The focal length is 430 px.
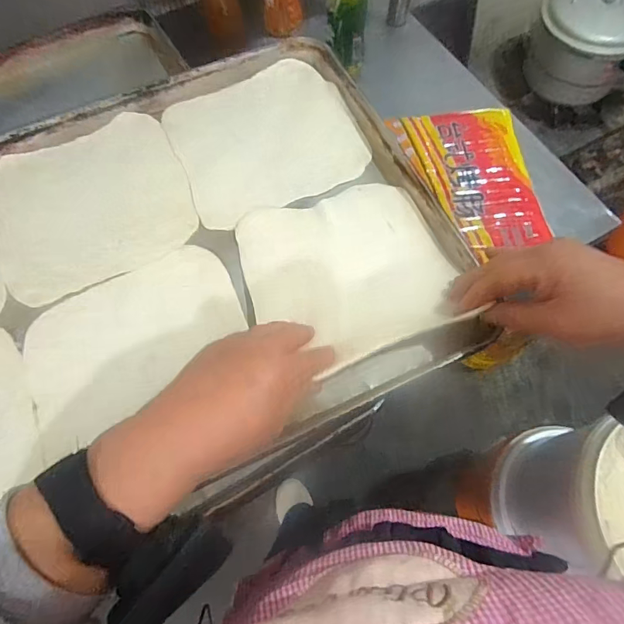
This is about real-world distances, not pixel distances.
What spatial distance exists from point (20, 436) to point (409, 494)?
1.156 metres

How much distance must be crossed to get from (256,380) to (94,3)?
35.75 inches

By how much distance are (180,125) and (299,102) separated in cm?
13.3

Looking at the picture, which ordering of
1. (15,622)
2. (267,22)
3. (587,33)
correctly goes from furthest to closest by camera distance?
1. (587,33)
2. (267,22)
3. (15,622)

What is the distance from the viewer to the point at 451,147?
0.637m

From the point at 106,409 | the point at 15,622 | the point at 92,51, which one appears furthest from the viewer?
the point at 92,51

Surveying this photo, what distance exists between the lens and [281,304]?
38.5 centimetres

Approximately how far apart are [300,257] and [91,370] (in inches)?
8.29

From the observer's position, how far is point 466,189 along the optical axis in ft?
2.005

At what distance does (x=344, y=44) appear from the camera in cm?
69.5

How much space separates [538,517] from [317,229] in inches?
26.30

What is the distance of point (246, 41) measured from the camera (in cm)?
78.4

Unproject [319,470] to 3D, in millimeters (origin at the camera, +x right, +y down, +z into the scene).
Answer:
(24, 474, 1275)

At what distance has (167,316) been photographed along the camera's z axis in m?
0.387

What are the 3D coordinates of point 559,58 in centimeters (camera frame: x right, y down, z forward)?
(68.5, -70.1, 118.1)

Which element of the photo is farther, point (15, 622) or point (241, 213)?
point (241, 213)

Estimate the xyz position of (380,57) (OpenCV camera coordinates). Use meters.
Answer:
(0.135, -0.500, 0.838)

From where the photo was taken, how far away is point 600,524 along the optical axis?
56.6 cm

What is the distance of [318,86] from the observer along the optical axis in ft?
1.581

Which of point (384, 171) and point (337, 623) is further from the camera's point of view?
point (384, 171)

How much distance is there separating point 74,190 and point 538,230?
0.573 m

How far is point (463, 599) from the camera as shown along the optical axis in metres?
0.221
